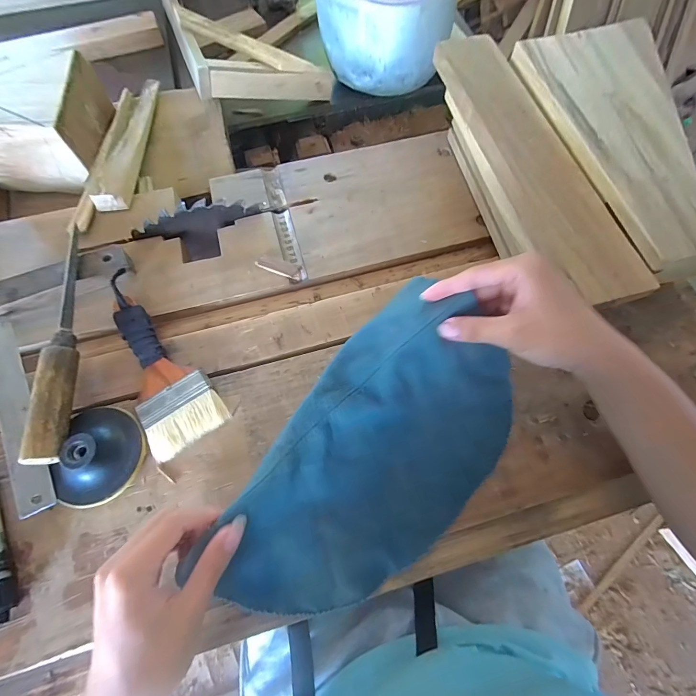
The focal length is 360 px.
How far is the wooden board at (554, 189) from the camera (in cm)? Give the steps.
Edge pixels: (440, 44), (615, 300)
Real size across the line of sight ≈ 32.5 cm
Size in pixels = √((615 − 440)² + (300 − 44)²) = 310 px
Depth = focal length × real size ÷ size in pixels = 360 × 32.5 ÷ 310 = 37.7 cm
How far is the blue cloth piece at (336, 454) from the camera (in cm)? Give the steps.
Edge pixels: (475, 295), (240, 606)
Real size across the line of sight ≈ 33.8 cm
Size in pixels = √((475 − 240)² + (606 − 295)²) = 390 px
Depth = focal length × real size ÷ size in pixels = 360 × 33.8 ÷ 390 = 31.2 cm
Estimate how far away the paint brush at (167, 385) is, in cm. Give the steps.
Edge pixels: (112, 275), (215, 430)
Real size across the line of sight ≈ 18.8 cm
Size in pixels = √((215 − 112)² + (430 − 275)²) = 186 px
Depth = focal length × real size ÷ size in pixels = 360 × 18.8 ÷ 186 = 36.4 cm
